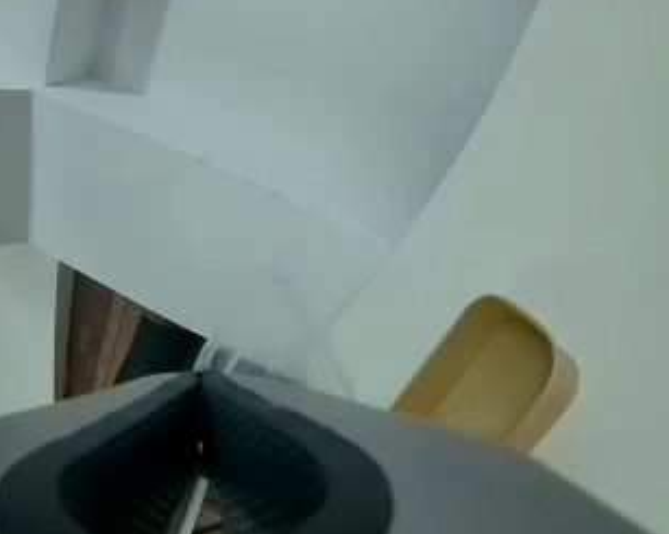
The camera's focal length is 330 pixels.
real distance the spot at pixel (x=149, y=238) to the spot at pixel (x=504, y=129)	0.596 meters
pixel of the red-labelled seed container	Not found
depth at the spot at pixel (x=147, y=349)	0.827 meters
